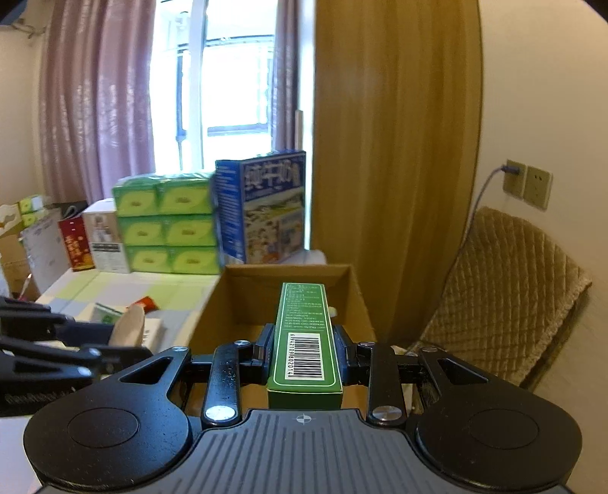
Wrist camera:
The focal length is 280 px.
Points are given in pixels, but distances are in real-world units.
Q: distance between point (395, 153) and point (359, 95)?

18.3 cm.

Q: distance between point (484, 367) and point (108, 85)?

216.5 cm.

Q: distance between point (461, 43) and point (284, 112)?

97.9 cm.

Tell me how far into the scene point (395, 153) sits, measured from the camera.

70.0 cm.

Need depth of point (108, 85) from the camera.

114.9 cm.

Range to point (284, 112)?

133.1 cm.

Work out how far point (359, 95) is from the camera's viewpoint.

62.5 cm.

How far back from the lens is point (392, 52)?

56.8 cm.

